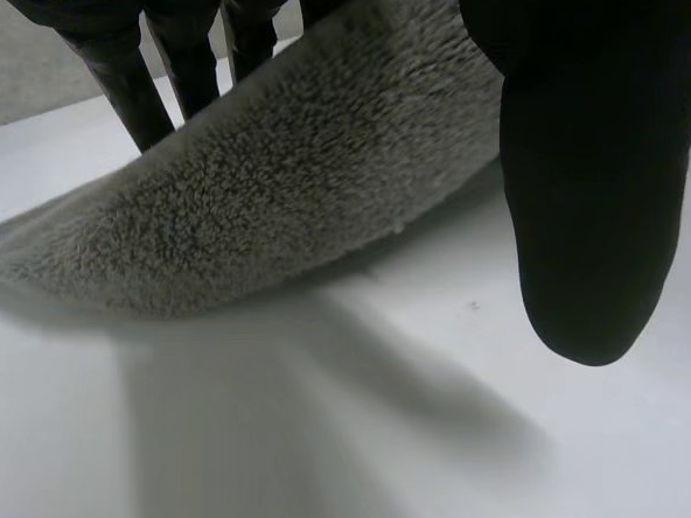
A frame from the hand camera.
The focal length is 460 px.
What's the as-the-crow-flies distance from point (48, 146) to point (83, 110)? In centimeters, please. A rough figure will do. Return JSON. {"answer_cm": 10}
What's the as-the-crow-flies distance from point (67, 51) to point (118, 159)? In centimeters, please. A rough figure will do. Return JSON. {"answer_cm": 21}
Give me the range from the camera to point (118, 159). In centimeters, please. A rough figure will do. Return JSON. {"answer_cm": 46}
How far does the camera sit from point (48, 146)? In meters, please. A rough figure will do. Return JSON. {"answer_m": 0.48}
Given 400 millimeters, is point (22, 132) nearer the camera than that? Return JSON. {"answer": false}
